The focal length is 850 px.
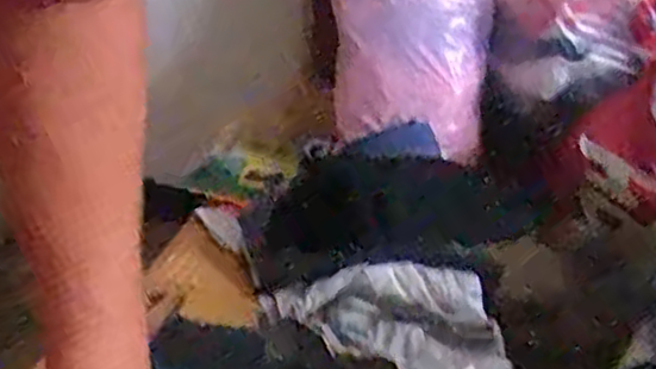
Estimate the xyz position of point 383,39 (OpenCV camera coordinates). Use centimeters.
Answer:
(7.4, -18.8, 110.4)

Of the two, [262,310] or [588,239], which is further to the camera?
[588,239]

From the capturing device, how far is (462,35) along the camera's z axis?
1.068m

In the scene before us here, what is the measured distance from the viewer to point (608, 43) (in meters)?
1.005

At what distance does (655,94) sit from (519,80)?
0.174m

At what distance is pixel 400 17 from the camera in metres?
1.091

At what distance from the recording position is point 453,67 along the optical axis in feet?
3.510

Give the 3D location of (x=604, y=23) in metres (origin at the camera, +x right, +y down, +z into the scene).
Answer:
(0.342, -0.201, 1.015)

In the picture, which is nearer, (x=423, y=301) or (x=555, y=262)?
(x=423, y=301)

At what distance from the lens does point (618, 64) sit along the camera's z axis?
1.006 m

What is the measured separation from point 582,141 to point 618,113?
68 millimetres

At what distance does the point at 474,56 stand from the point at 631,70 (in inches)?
7.82

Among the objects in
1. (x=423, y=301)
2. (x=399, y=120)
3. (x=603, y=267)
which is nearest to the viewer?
(x=423, y=301)

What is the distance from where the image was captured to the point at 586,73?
1.031 meters

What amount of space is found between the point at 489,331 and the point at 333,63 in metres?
0.588

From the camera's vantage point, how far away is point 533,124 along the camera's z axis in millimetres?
1042

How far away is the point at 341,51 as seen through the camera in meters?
1.141

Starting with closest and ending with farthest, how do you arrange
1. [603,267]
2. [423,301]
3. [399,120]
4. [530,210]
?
[423,301]
[603,267]
[530,210]
[399,120]

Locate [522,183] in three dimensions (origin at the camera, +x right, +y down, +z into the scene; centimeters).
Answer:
(23.6, -0.1, 101.2)

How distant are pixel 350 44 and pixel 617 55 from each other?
1.141ft

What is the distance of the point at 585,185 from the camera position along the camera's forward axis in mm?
967

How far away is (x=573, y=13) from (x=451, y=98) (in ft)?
0.603

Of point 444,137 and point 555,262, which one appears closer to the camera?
point 555,262
